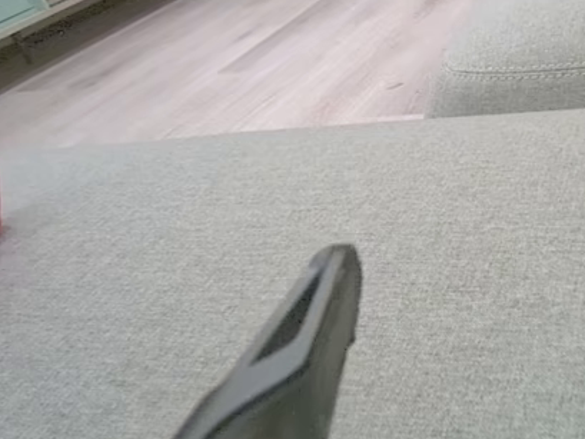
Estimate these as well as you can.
**Question:** distance camera pixel <343, 299>
Answer in a sentence.
**Answer:** In this image, the depth of pixel <343, 299> is roughly 10.0 centimeters.

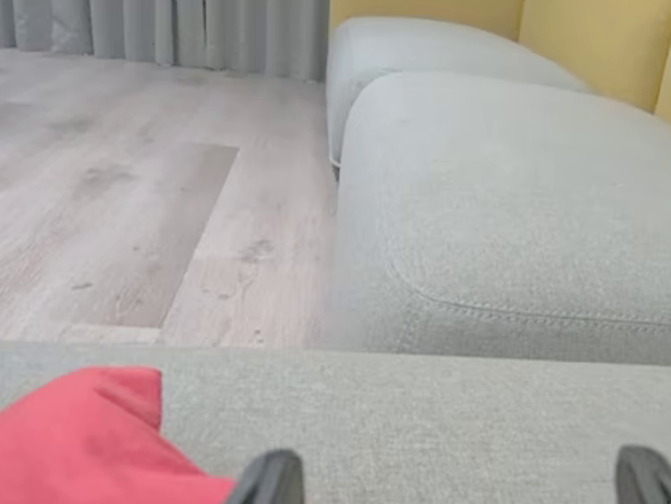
**Question:** distance camera pixel <515, 203>
Answer in a sentence.
**Answer:** In this image, the depth of pixel <515, 203> is roughly 70.2 centimeters.

